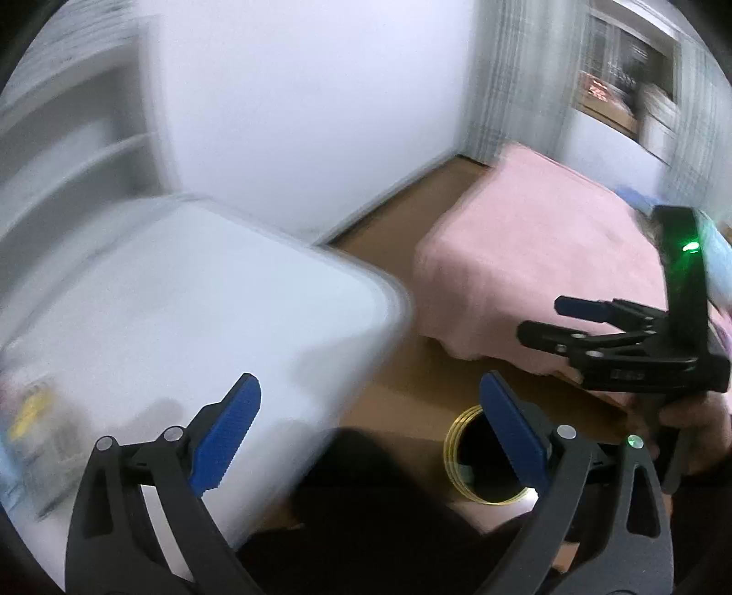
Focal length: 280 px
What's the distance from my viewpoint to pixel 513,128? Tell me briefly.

Maybe 81.5 inches.

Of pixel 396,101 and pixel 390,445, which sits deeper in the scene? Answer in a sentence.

That would be pixel 396,101.

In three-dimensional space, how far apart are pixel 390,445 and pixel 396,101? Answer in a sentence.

They're about 56.7 inches apart.

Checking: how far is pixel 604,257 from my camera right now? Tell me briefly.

Maybe 29.8 inches.

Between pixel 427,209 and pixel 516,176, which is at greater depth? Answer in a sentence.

I'd go with pixel 427,209.

